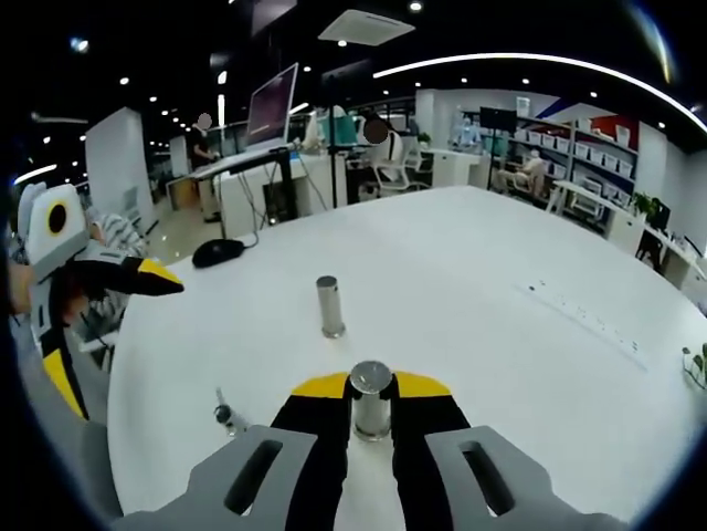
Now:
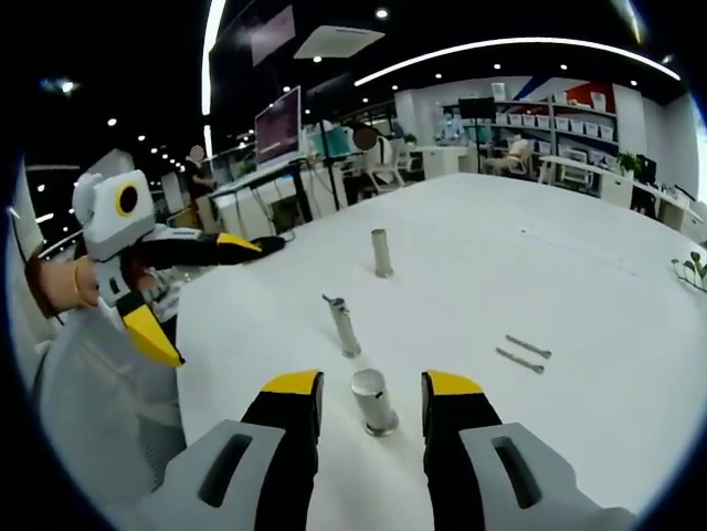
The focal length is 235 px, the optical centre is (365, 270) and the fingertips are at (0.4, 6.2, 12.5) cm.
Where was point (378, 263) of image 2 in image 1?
[325, 320]
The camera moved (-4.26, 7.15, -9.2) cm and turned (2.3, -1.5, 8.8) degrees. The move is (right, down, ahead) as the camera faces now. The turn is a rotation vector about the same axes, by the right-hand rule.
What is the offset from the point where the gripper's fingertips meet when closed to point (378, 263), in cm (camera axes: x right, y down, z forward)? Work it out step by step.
Match in image 1: (325, 320)
Lens distortion: small
Corrected for the turn = (325, 320) rotated by (-2.3, 1.5, -8.8) degrees = (340, 335)
Disparity in y = 335 - 263 = 72 px
Pixels from centre = 335 - 270 = 65 px
Depth = (focal length · move down - pixels from centre · move ahead) / disparity = (235 · 7.15 - 65 · (-9.2)) / 72 = (1680.25 - (-598)) / 72 = 2278.25 / 72 = 31.6 cm
Right of the camera ≈ 1.8 cm
Down from the camera ≈ -0.8 cm
From the fingertips = (right, down, depth) - fingertips = (1.8, -0.8, 31.6) - (0.4, 6.2, 12.5) = (1.4, -7.0, 19.1) cm
Between the fingers? no
